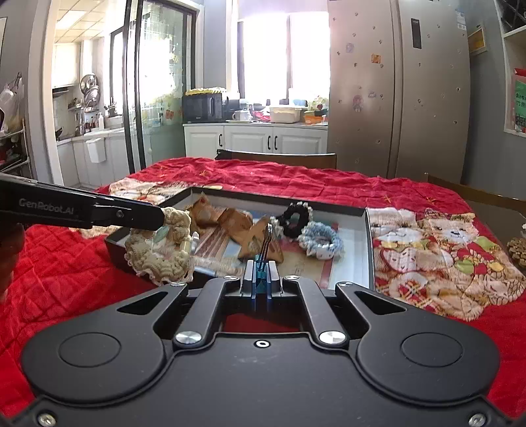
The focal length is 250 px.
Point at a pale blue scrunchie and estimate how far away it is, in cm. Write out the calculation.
Pixel: (309, 240)
Edges: (300, 235), (343, 247)
Size in pixels = √((343 - 300)² + (247 - 235)²) = 45 px
Actual size ≈ 5.9 cm
Depth = focal length · actual size / size in pixels = 250 · 5.9 / 45 = 32.8 cm
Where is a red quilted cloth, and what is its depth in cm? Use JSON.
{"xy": [66, 276], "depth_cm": 25.0}
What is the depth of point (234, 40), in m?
2.091
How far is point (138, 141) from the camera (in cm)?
183.6
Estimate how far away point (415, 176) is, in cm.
126.4
